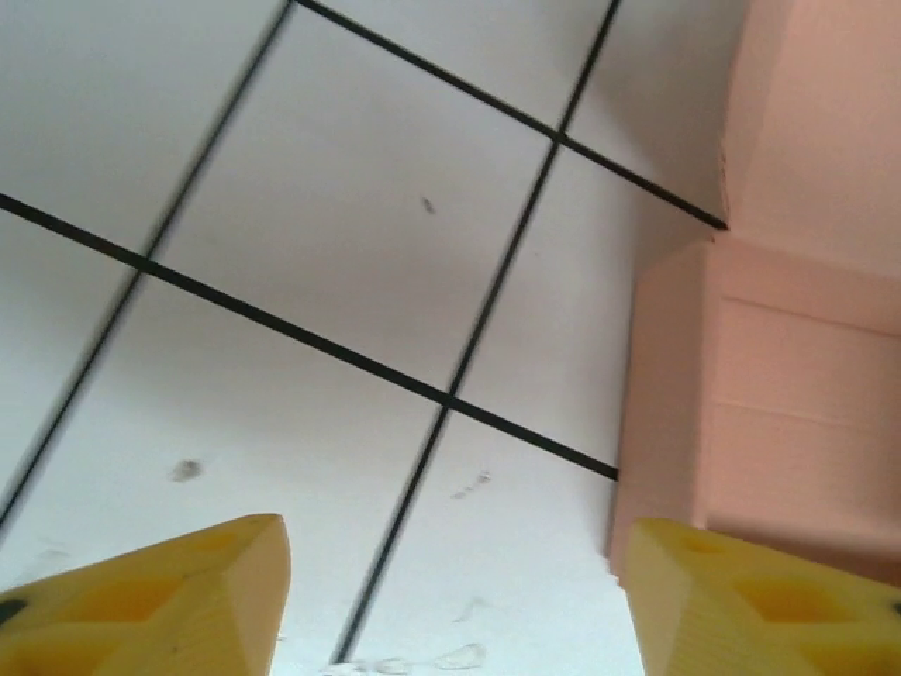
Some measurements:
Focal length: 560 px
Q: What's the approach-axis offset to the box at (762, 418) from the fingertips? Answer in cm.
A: around 9.9 cm
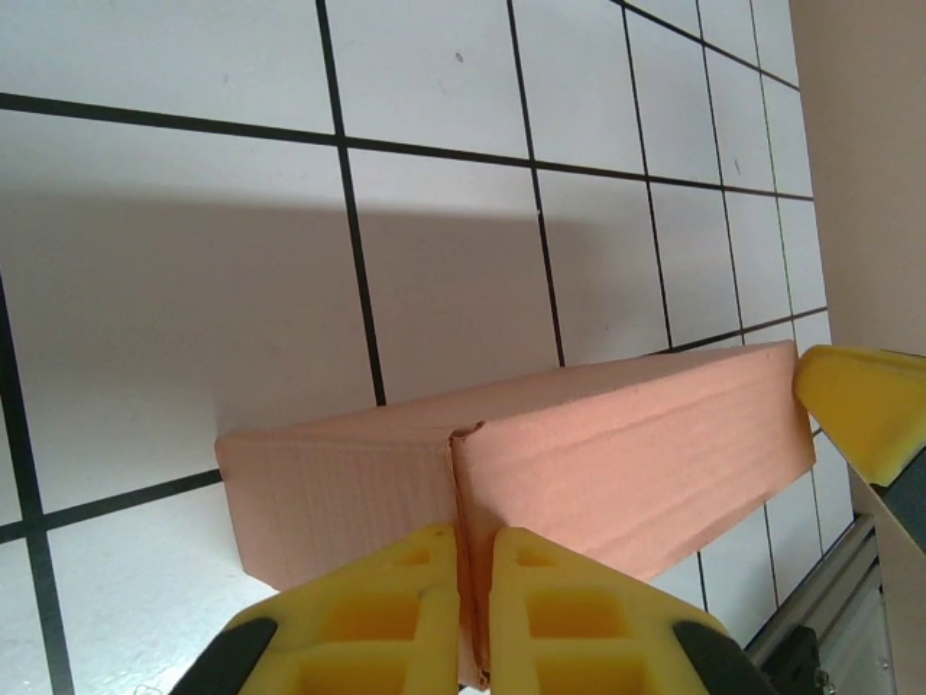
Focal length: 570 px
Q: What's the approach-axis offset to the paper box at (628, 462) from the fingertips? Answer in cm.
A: around 2.6 cm
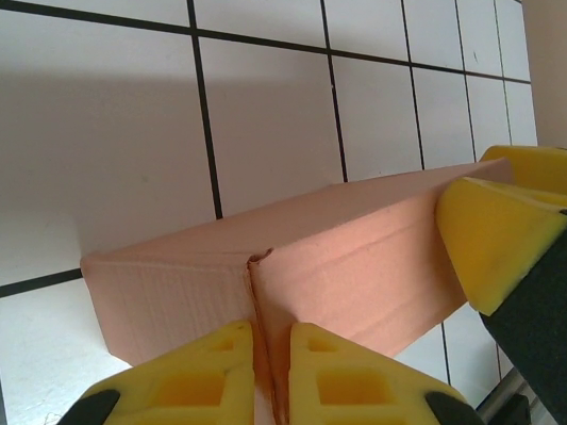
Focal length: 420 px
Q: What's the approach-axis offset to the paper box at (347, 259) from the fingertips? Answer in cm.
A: around 2.1 cm
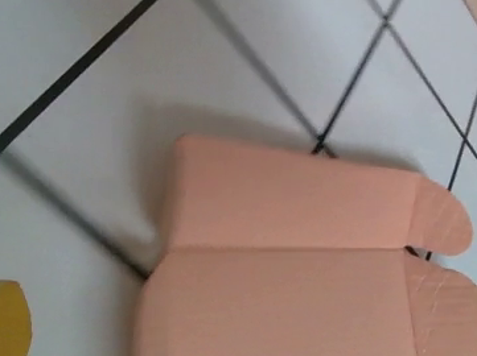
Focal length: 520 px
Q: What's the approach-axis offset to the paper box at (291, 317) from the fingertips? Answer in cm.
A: around 8.7 cm
